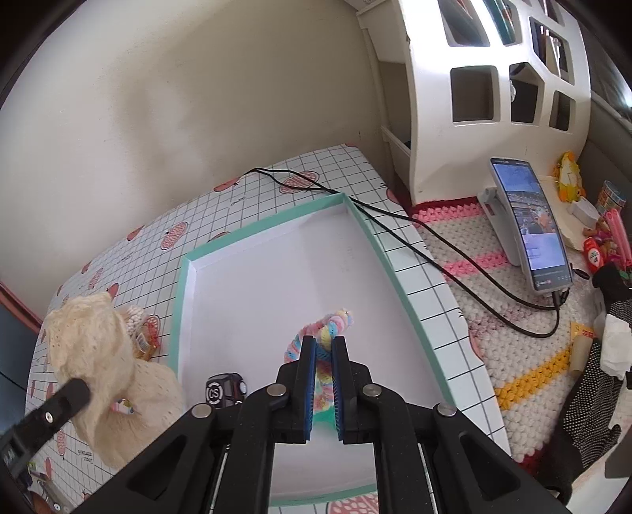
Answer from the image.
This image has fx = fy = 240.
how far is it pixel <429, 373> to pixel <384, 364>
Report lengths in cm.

3.8 centimeters

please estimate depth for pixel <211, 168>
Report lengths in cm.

48.2 centimeters

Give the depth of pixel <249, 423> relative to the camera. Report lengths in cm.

6.0 centimeters

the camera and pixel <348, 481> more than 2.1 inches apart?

Yes

